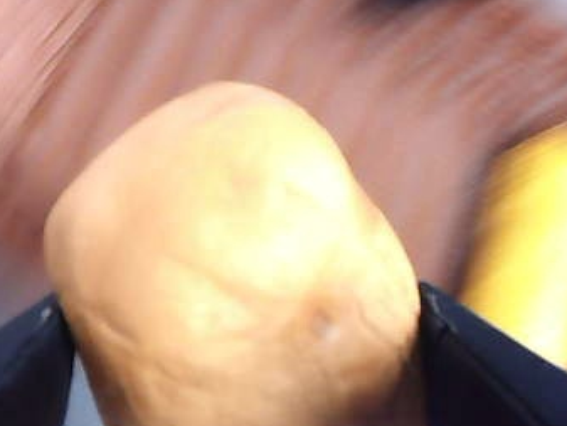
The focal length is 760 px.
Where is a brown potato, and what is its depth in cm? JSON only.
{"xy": [241, 340], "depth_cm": 10.4}
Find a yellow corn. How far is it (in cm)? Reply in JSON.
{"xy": [552, 231], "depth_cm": 33.9}
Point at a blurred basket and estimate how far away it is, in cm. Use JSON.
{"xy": [116, 37], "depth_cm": 34.6}
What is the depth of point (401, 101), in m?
0.38
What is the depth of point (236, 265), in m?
0.10
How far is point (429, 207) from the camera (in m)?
0.37
